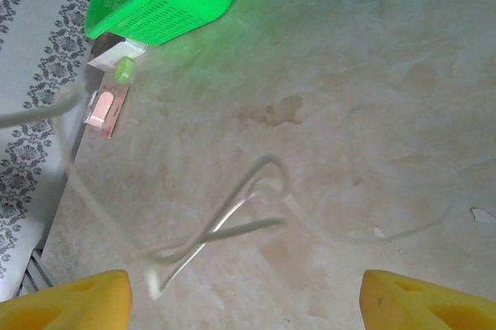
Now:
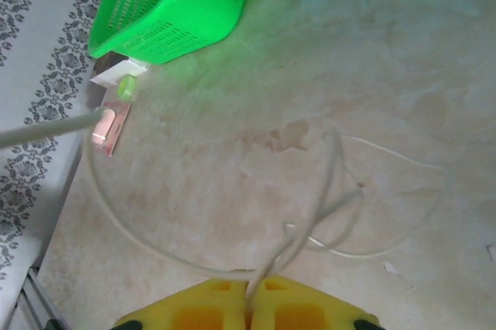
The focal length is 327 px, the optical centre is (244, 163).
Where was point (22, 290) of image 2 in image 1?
[27, 271]
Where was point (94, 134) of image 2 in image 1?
[94, 117]
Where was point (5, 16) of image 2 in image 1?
out of view
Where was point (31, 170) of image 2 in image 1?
[32, 154]
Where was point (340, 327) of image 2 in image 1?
on the gripper
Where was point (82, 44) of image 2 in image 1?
[79, 27]
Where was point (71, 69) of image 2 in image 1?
[69, 53]
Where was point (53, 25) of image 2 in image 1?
[49, 7]
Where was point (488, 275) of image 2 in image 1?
[471, 235]
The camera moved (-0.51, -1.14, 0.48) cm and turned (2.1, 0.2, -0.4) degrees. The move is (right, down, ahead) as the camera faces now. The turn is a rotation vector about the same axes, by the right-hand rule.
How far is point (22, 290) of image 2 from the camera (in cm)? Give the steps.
Match in image 1: (27, 271)
Lens distortion: small
Without the rotation = (27, 271) rotated by (-2.1, -0.2, 0.4) degrees = (22, 283)
Disparity in y = 283 - 290 = -7 px, too small to triangulate
Estimated depth: about 63.7 cm
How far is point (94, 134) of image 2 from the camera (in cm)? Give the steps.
Match in image 1: (94, 117)
Lens distortion: small
Without the rotation = (94, 117) rotated by (-2.1, -0.2, 0.4) degrees = (94, 128)
Disparity in y = 128 - 134 = -6 px, too small to triangulate
Estimated depth: about 55.6 cm
